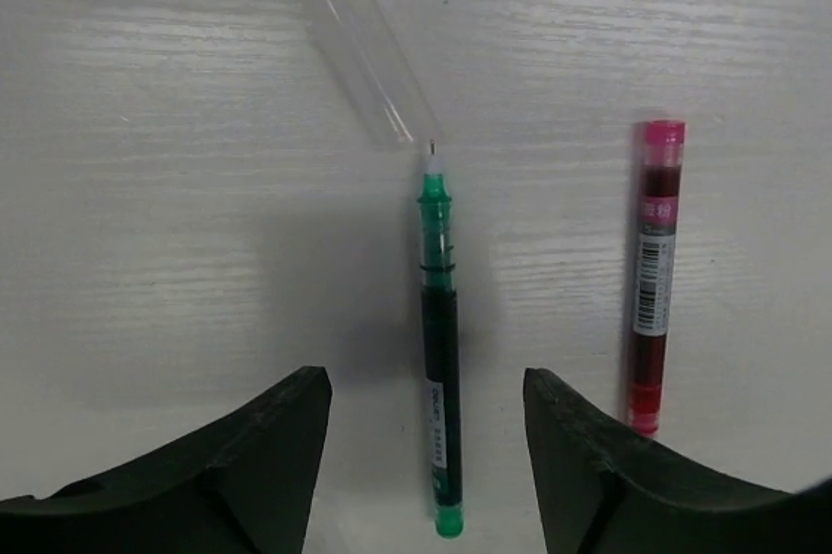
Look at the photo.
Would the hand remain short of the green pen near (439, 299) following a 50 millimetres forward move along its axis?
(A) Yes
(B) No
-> B
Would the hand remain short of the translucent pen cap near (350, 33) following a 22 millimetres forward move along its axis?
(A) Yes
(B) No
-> A
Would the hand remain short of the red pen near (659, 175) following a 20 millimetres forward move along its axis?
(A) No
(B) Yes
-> B
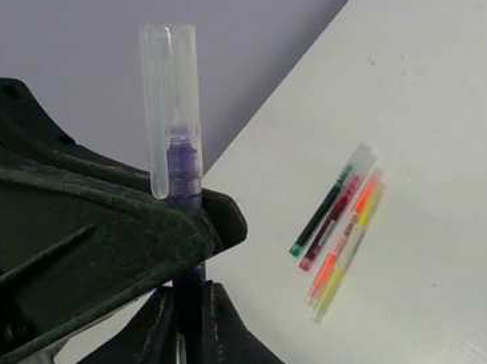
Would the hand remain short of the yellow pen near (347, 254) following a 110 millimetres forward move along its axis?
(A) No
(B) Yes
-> B
